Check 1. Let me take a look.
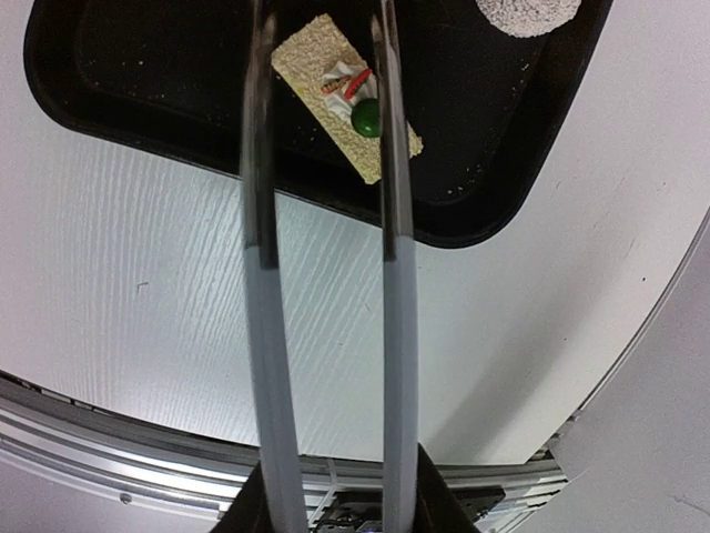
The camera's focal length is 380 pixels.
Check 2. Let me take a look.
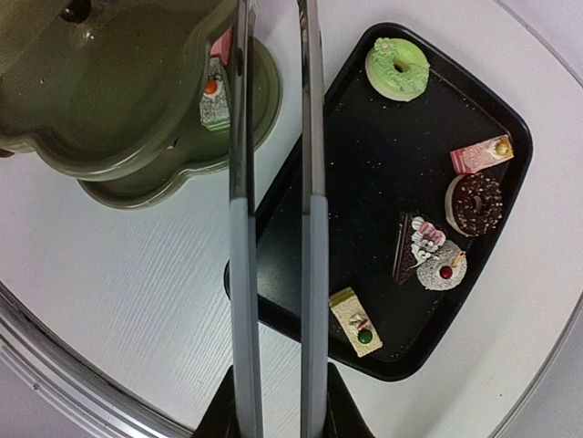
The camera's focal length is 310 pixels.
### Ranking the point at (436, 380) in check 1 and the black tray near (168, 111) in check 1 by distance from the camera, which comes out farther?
The point at (436, 380) in check 1.

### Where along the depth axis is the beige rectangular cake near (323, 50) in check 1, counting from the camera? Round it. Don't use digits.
Twelve centimetres.

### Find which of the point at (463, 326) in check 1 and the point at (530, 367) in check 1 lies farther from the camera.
The point at (530, 367) in check 1.

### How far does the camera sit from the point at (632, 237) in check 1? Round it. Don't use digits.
Twenty-three centimetres.

